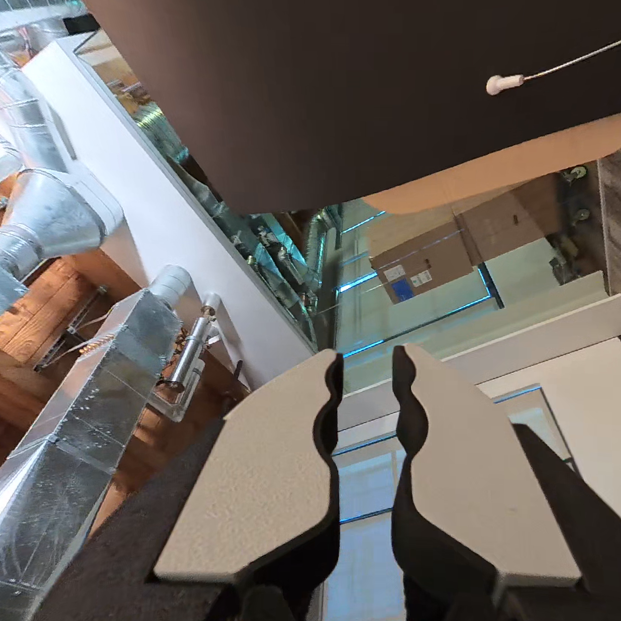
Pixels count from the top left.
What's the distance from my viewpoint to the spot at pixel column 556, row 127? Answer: Estimated at 28 cm.
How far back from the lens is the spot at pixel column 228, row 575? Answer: Somewhere near 6 cm.
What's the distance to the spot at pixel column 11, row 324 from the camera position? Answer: Estimated at 270 cm.
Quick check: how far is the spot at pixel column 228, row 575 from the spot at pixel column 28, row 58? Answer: It's about 374 cm.
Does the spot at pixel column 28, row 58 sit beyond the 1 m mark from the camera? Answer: yes
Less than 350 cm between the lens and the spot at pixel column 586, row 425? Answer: yes
